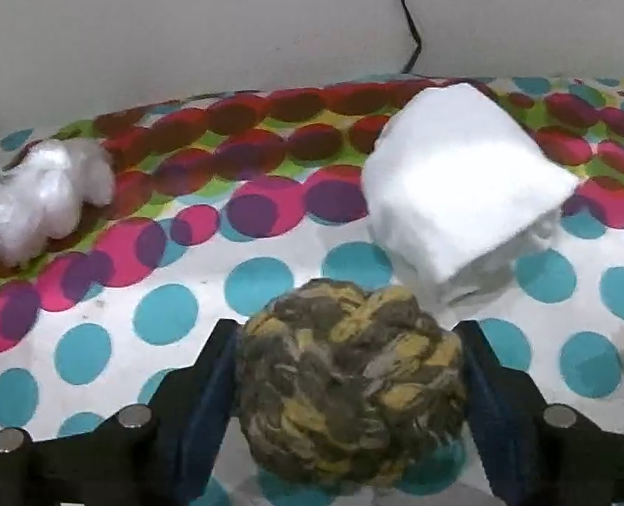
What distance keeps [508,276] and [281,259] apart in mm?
82

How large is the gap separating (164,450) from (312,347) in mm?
36

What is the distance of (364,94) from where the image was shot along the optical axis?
22.0 centimetres

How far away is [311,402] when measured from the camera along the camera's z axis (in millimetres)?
86

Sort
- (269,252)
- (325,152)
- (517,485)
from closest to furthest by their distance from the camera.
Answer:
1. (517,485)
2. (269,252)
3. (325,152)

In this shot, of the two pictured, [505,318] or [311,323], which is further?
[505,318]

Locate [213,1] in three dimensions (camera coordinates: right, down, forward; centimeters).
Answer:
(-5.0, -12.2, 19.2)

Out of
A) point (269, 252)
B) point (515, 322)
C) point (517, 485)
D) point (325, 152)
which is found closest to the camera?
point (517, 485)

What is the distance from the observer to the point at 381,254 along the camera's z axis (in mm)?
160

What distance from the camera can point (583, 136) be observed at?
0.190 metres

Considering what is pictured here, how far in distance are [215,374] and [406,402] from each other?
1.61 inches

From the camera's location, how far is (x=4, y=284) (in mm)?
164

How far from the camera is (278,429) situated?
8.8cm

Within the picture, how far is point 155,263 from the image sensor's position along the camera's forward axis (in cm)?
16.6

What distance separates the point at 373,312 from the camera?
3.74 inches

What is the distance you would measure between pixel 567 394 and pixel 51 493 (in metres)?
0.140

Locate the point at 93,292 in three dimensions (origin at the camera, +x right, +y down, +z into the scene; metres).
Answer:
(-0.084, 0.017, 0.160)

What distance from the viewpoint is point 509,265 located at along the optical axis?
152mm

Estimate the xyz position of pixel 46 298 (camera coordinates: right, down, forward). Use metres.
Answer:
(-0.107, 0.021, 0.159)

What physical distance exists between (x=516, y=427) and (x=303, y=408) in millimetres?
41

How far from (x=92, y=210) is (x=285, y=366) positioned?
0.456ft

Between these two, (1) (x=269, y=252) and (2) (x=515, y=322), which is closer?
(2) (x=515, y=322)

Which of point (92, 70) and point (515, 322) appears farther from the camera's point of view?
point (92, 70)
